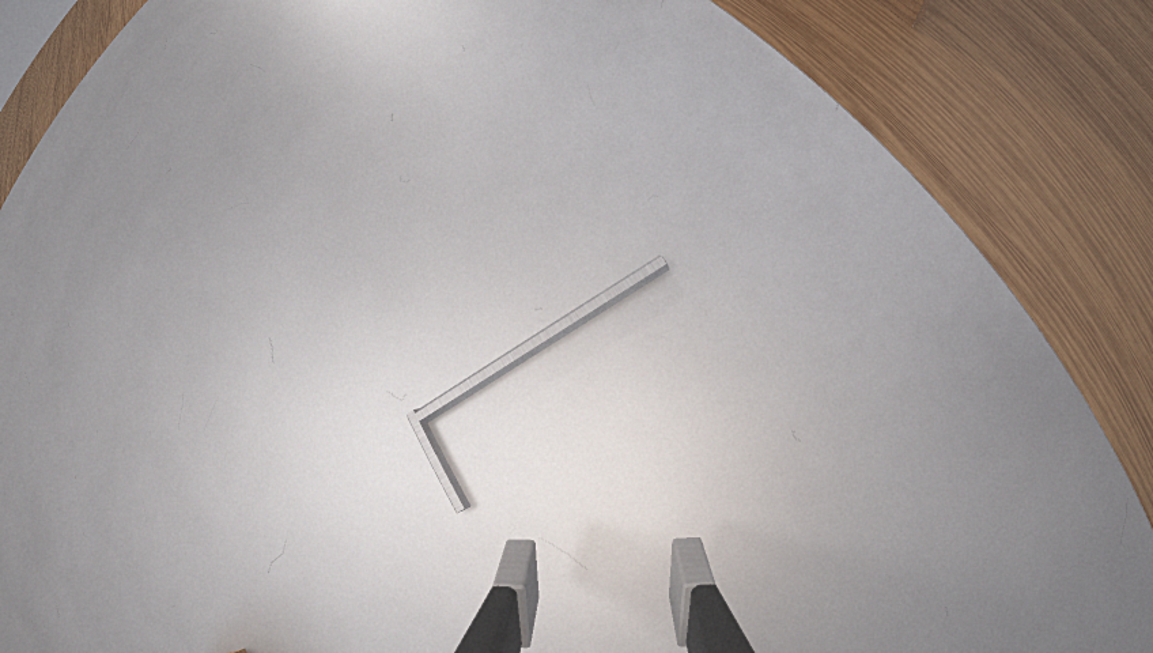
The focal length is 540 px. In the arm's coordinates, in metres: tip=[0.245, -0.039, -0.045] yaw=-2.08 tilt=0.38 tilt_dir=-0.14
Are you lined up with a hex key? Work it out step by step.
Hex key: pixel (514, 361)
Where the gripper would land: (612, 554)
Error right in the image ≈ -0.021 m
Error up in the image ≈ 0.044 m
Image right, in the arm's axes = (cos(yaw), sin(yaw)) = (cos(-2.08), sin(-2.08)) = (-0.487, -0.873)
Image up, in the arm's axes = (-sin(yaw), cos(yaw)) = (0.873, -0.487)
Move = error right × image right + error up × image up = -0.021 × (-0.487, -0.873) + 0.044 × (0.873, -0.487) = (0.049, -0.003) m
New position = tip + move = (0.245, -0.039) + (0.049, -0.003) = (0.294, -0.042) m
Length of the move = √(0.049² + (-0.003)²) = 0.049 m
Lined up (within 0.02 m)? 0.049 ≥ 0.02, so no
